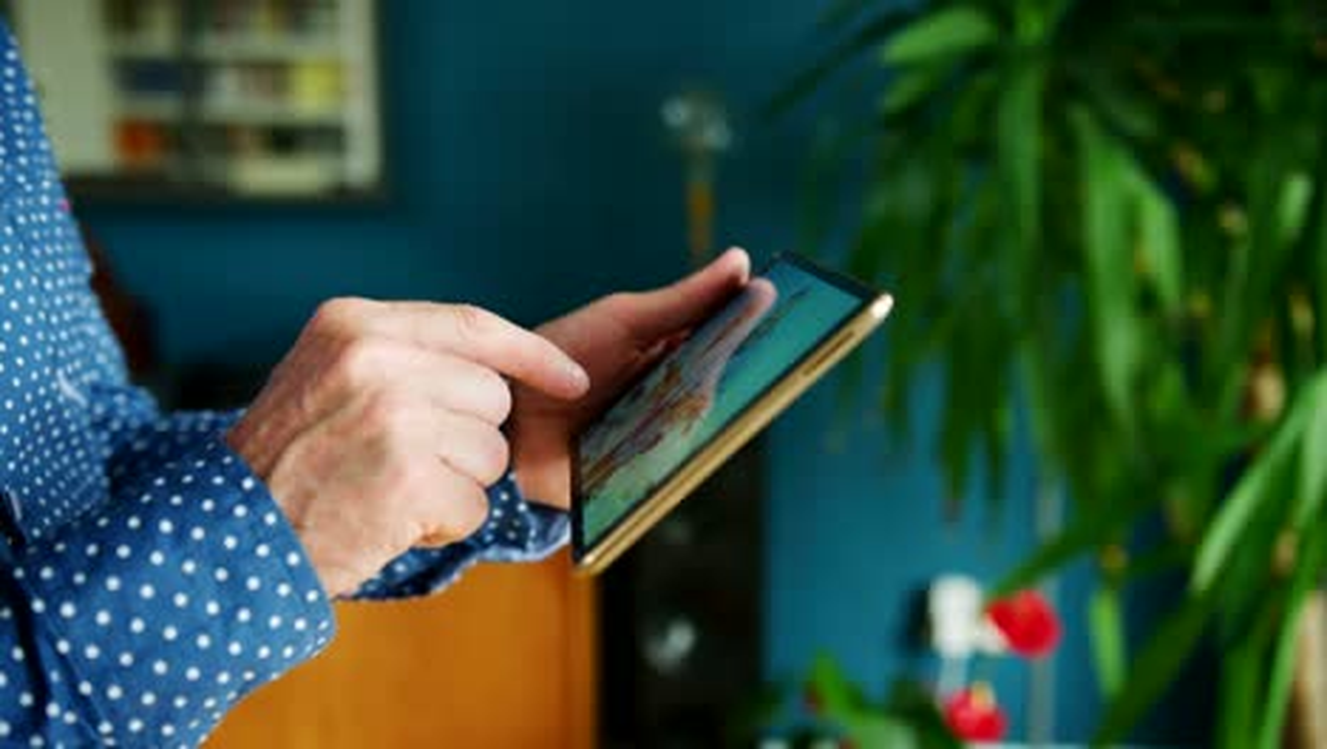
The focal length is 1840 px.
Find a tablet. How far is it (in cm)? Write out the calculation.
Position in the image: (710, 401)
Opposite edges: (574, 529), (849, 279)
Apparent size = sqrt((849 - 574)^2 + (529 - 279)^2) = 372 px
Real size: about 18.6 cm
Distance from the camera = focal length * real size / apparent size = 1840 * 18.6 / 372 = 92.0 cm
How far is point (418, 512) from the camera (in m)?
0.914
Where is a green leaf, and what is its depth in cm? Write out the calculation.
Position in the image: (1110, 265)
Opposite edges: (1087, 112), (1127, 426)
Apparent size = sqrt((1127 - 1087)^2 + (426 - 112)^2) = 317 px
Real size: about 27.7 cm
Distance from the camera = focal length * real size / apparent size = 1840 * 27.7 / 317 = 160.8 cm
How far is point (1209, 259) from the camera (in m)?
1.667
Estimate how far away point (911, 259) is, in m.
1.775
